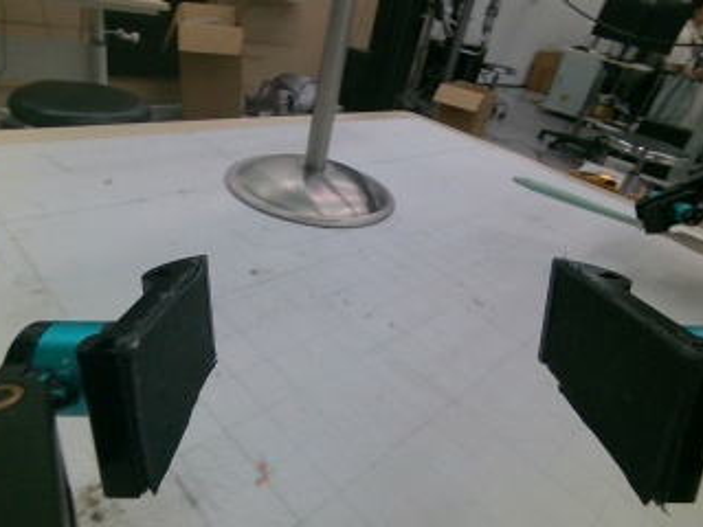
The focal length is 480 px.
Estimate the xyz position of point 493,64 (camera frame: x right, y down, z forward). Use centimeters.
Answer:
(107.1, -151.0, 364.2)

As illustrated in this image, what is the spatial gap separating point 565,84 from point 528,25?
0.641 meters

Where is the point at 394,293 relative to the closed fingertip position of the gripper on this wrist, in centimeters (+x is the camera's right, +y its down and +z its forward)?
(2.1, 1.2, 18.8)

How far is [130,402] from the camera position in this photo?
0.213 ft

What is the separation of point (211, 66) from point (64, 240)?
197.1 cm

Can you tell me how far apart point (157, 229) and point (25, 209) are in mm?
82

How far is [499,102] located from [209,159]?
3.813 m

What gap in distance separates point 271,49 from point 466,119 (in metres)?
1.184

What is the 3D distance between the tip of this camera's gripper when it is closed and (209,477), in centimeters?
10.6

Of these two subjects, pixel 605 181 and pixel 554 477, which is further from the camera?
pixel 605 181

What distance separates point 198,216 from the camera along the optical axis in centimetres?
33.2

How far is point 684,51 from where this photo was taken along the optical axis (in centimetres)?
315.1

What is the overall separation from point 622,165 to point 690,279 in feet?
8.746

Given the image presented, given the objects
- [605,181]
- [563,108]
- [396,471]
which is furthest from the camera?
[563,108]

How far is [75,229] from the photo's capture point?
11.18 inches

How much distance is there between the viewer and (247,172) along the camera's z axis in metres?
0.402

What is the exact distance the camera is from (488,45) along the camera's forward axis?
3.766m

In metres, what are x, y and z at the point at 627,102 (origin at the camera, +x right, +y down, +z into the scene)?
(1.901, -1.117, 3.348)

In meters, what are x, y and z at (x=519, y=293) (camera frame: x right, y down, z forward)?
(0.116, 0.021, 0.336)

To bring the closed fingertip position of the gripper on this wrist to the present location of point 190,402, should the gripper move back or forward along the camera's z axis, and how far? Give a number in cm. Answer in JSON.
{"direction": "back", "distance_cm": 2.9}

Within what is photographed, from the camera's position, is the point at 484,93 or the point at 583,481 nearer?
the point at 583,481

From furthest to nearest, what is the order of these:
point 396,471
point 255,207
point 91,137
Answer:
point 91,137
point 255,207
point 396,471

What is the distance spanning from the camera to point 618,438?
8.1cm

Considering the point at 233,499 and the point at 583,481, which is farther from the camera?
the point at 583,481

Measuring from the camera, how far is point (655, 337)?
73 millimetres

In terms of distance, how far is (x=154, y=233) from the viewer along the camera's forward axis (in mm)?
301

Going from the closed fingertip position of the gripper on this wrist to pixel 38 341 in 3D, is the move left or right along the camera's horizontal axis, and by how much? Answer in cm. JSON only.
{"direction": "left", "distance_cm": 5.5}
